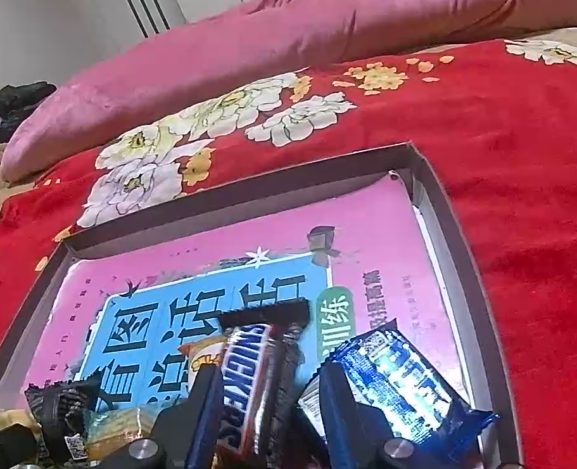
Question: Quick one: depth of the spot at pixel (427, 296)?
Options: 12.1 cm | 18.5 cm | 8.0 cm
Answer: 18.5 cm

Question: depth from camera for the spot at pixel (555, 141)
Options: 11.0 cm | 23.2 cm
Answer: 23.2 cm

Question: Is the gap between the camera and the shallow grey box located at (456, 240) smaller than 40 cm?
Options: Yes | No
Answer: Yes

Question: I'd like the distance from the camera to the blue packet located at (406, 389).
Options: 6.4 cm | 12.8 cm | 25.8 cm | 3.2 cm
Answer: 12.8 cm

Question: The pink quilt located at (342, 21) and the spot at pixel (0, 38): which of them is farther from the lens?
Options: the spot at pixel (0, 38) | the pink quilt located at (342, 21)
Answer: the spot at pixel (0, 38)

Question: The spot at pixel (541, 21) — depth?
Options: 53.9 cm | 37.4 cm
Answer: 53.9 cm

